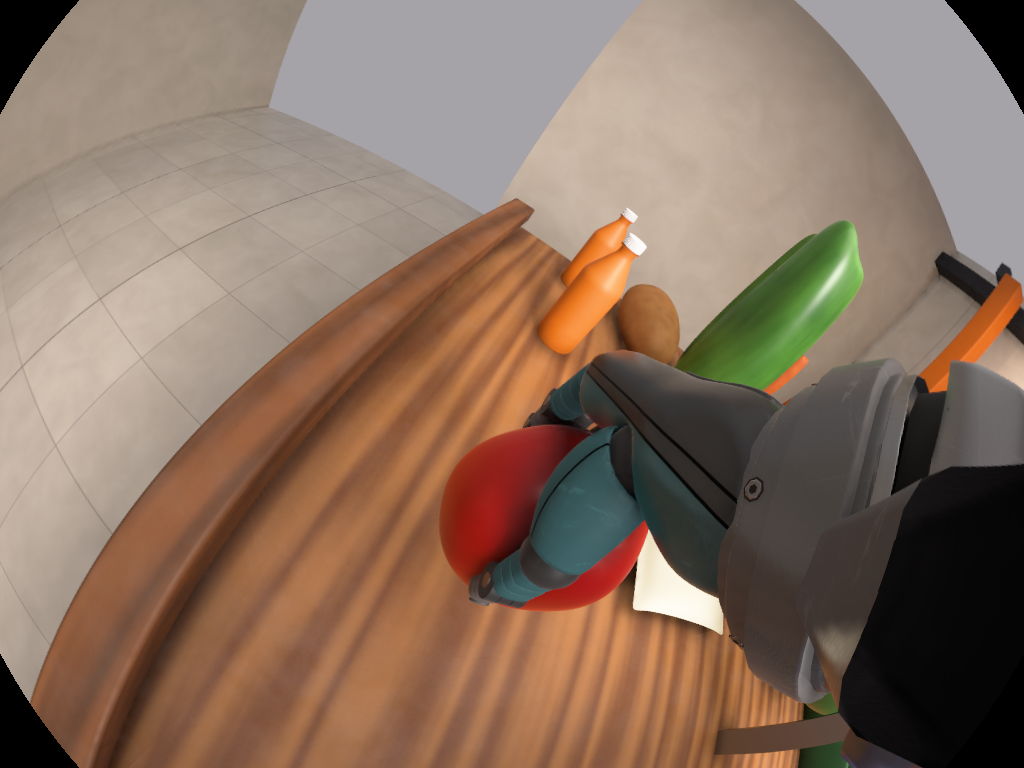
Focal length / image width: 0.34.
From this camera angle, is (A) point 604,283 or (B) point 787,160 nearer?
(A) point 604,283

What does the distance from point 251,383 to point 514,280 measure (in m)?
0.51

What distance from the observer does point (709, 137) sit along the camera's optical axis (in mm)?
1578

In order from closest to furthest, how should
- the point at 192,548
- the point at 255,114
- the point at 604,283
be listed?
the point at 192,548, the point at 604,283, the point at 255,114

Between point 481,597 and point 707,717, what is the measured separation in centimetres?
47.9

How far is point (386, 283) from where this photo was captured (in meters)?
0.36

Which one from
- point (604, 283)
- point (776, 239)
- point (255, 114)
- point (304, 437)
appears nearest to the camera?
point (304, 437)

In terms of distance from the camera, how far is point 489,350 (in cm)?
48.2

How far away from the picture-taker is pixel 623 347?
28.14 inches

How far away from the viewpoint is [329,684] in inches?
6.42

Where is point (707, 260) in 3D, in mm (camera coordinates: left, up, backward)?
(-1381, 873, -2092)

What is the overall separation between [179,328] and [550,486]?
5.201 ft

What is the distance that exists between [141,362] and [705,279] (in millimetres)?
3182

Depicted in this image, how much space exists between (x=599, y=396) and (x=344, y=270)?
1.83 meters

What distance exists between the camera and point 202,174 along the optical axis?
140.2cm

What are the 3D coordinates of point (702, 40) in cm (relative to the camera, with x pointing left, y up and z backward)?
(-118.0, 212.8, -115.9)

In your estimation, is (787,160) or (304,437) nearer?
(304,437)

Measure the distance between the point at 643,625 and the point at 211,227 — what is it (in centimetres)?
230.6

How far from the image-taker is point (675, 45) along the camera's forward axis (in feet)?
4.10

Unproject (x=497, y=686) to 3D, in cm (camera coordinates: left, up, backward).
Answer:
(1.2, -26.0, -22.0)

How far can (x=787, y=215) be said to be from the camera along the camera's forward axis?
5.488ft

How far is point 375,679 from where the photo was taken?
183mm

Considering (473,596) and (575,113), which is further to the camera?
(575,113)
